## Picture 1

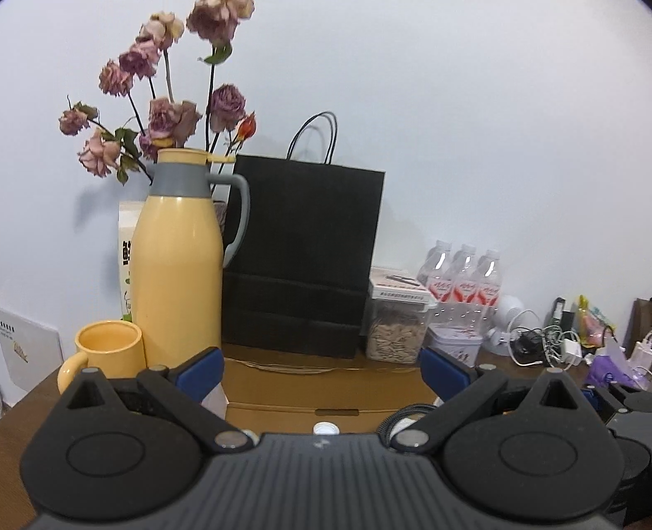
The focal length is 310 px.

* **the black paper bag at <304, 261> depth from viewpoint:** 516 millimetres
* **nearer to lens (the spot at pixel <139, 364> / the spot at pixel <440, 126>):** the spot at pixel <139, 364>
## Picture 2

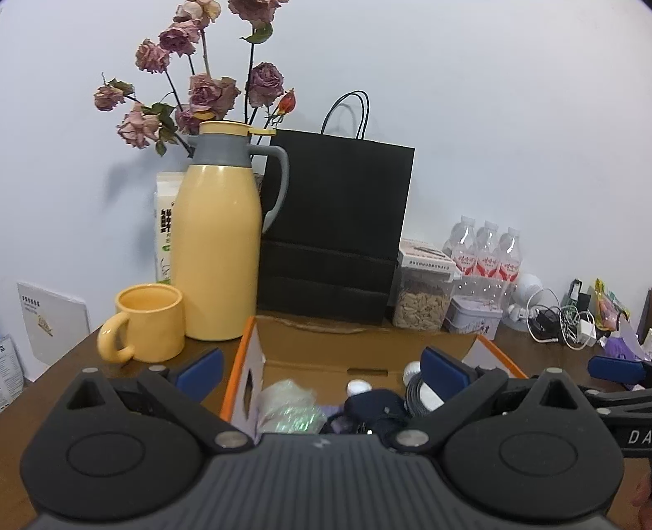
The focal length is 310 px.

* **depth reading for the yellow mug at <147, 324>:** 331 millimetres
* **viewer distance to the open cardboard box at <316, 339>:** 393 millimetres
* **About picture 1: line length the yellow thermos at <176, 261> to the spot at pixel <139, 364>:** 143 millimetres
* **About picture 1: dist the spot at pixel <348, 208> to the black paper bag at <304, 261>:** 113 millimetres
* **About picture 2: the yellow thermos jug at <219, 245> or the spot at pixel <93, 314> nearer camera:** the yellow thermos jug at <219, 245>
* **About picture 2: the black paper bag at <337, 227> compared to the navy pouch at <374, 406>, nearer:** the navy pouch
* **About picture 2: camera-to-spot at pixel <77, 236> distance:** 669 millimetres
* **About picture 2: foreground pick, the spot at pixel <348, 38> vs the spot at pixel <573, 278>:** the spot at pixel <348, 38>
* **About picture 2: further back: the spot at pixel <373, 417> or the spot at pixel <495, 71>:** the spot at pixel <495, 71>
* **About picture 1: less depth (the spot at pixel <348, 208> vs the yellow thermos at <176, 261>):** the yellow thermos at <176, 261>
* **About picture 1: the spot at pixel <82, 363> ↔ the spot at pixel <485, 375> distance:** 386 millimetres
